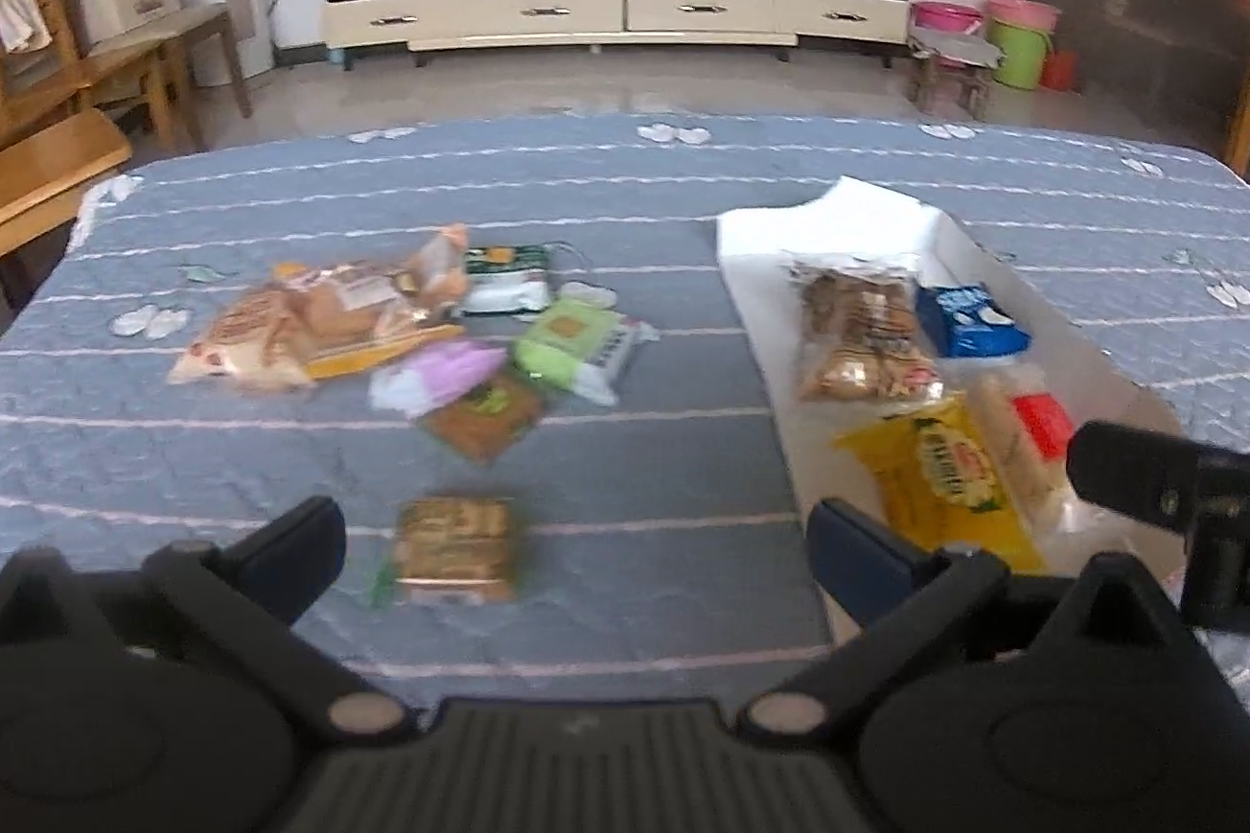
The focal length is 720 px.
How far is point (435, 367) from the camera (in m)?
0.311
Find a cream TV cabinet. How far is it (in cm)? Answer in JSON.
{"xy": [613, 1], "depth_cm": 233.9}
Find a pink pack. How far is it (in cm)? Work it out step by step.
Position in the image: (440, 375)
Endpoints: (371, 407), (502, 344)
Size in pixels = sqrt((502 - 371)^2 + (407 - 344)^2) = 145 px
Real size ≈ 6.6 cm
Depth = focal length * real size / size in pixels = 720 * 6.6 / 145 = 32.8 cm
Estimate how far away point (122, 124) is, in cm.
196.2
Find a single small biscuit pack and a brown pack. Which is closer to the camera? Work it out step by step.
Single small biscuit pack: pixel (456, 552), depth ≈ 25.8 cm
Brown pack: pixel (488, 418), depth ≈ 32.1 cm
Depths: 25.8 < 32.1
Answer: single small biscuit pack
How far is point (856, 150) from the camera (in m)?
0.588
